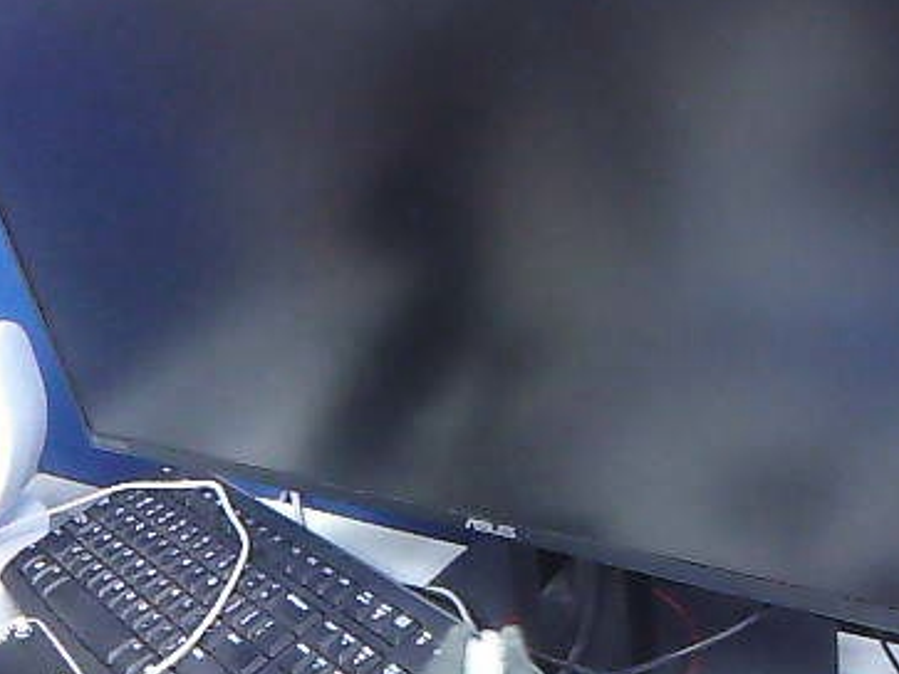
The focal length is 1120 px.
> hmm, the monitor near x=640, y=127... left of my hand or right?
Right.
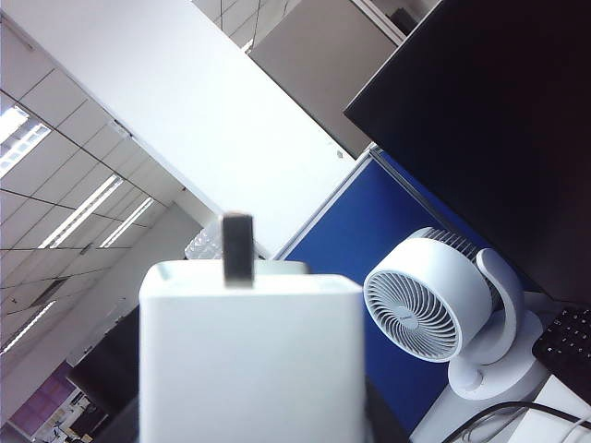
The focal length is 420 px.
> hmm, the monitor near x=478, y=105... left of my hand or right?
Right.
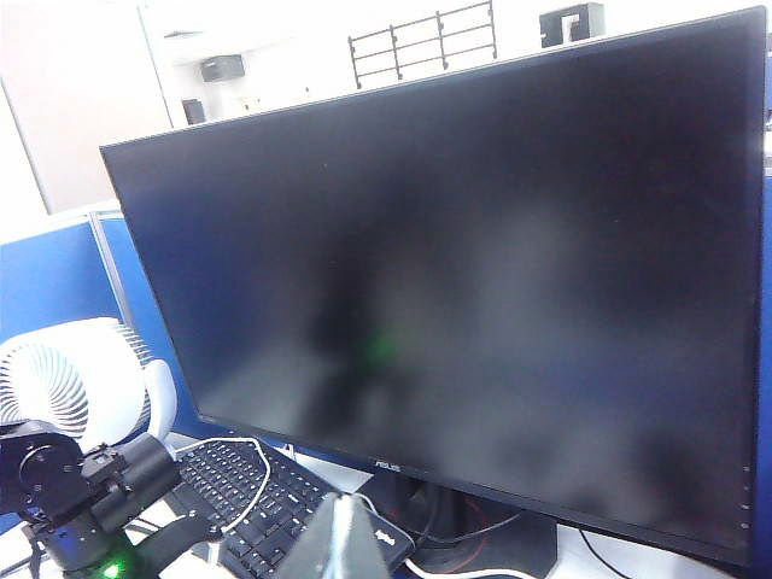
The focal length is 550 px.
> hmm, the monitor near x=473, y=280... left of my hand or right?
Right.
